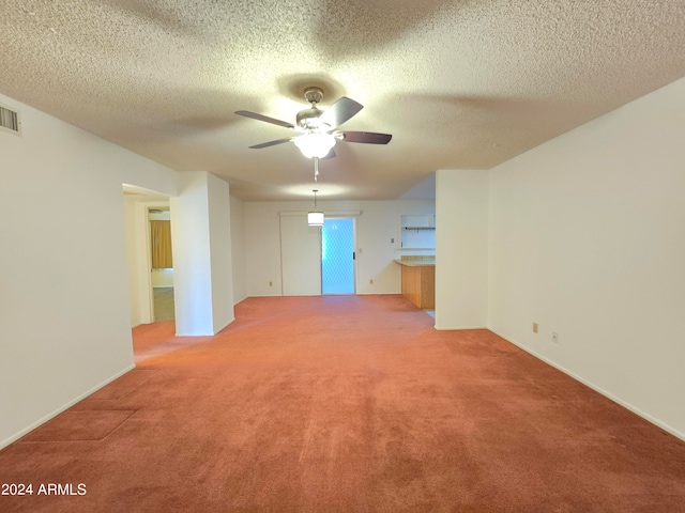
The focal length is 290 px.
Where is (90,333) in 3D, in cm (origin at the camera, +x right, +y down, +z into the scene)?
(-221, 68, 251)

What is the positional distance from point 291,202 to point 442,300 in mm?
4339

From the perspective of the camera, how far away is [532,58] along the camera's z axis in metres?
1.55

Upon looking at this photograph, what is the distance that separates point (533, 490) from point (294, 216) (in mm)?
6334

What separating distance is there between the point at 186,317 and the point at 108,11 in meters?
3.63

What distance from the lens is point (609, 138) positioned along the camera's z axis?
2283 millimetres

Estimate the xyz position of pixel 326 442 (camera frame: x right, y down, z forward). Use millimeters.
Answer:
(-100, 1207, 1853)

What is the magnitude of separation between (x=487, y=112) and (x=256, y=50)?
5.67ft

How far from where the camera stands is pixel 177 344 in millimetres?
3750

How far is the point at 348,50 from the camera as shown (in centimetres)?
150

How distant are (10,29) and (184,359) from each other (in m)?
2.96

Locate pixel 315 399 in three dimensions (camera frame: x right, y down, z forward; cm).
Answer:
(-23, 119, 238)

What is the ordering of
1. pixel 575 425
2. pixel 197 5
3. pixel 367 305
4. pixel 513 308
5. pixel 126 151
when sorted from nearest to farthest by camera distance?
pixel 197 5 → pixel 575 425 → pixel 126 151 → pixel 513 308 → pixel 367 305

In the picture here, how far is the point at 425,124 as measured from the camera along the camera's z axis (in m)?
2.43

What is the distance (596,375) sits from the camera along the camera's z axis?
8.00 ft

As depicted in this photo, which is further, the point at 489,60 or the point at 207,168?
the point at 207,168

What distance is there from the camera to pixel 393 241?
7074mm

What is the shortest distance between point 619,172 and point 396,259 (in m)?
4.95

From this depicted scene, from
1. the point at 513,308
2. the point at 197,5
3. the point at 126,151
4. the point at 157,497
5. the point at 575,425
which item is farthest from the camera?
the point at 513,308

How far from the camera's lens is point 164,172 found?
3633 mm

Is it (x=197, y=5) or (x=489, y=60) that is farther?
(x=489, y=60)

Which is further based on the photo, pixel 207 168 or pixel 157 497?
pixel 207 168

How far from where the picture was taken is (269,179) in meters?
4.39
